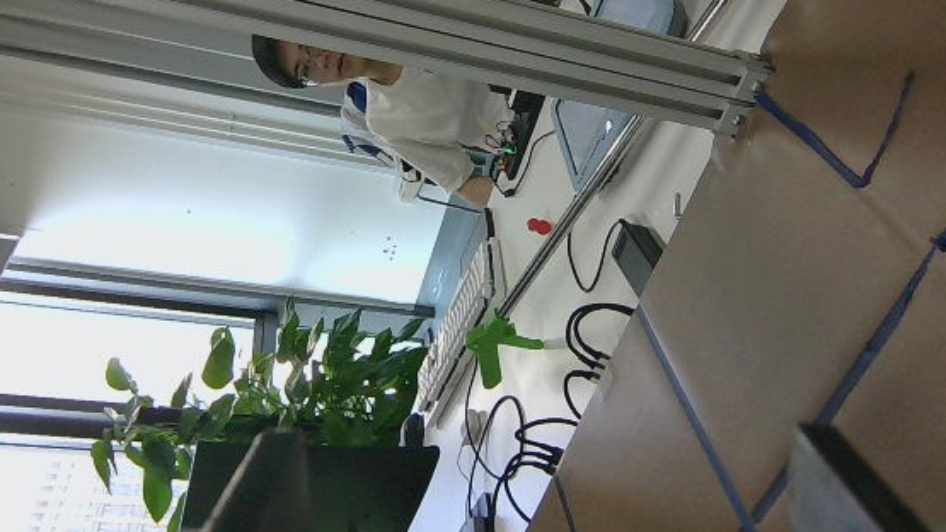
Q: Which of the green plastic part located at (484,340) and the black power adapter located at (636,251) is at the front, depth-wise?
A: Should be the black power adapter.
